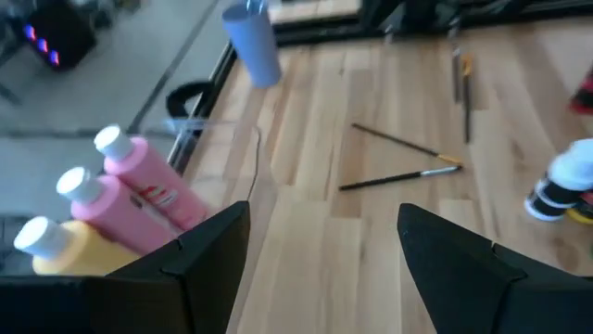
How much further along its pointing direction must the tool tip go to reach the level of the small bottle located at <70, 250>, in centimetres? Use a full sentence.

The gripper's remaining advance to be level with the small bottle located at <70, 250> is 10.9 cm.

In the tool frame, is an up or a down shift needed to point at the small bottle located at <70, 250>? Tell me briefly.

It's down.

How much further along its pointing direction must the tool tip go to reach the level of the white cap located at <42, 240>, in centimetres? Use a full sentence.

The gripper's remaining advance to be level with the white cap located at <42, 240> is 9.9 cm.

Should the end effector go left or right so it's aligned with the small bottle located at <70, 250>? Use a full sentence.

The lateral correction needed for the small bottle located at <70, 250> is to the left.

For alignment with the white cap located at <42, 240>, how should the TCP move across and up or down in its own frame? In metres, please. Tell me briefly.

Go 0.208 m to the left and 0.074 m down.

